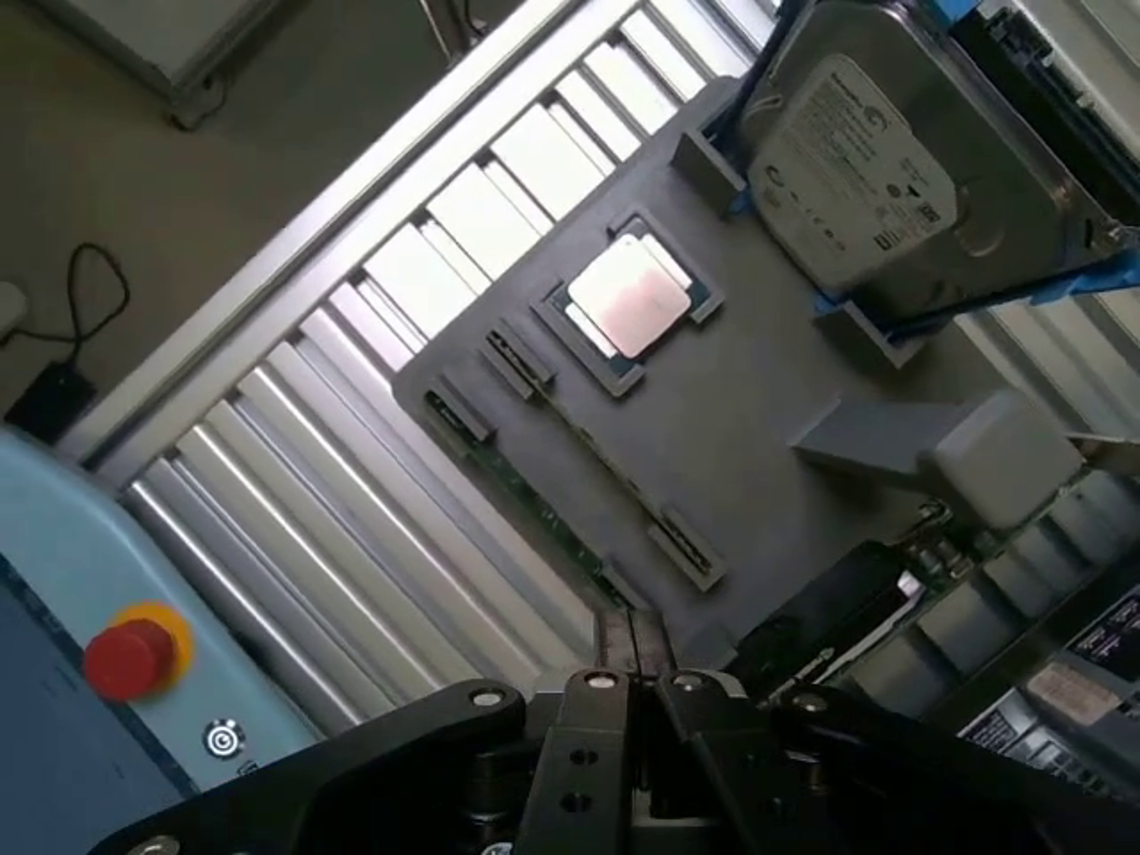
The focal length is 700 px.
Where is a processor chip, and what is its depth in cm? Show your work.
Position in the image: (627, 293)
Edges: (599, 257), (666, 329)
Span in pixels = √((666 − 599)² + (329 − 257)²) = 98 px
Real span ≈ 4.1 cm
Depth = focal length × real span ÷ span in pixels = 700 × 4.1 ÷ 98 = 29.3 cm
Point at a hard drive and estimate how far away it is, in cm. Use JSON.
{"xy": [903, 134], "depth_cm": 19.1}
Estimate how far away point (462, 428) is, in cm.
29.4
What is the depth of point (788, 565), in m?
0.315
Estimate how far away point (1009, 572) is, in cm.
32.3
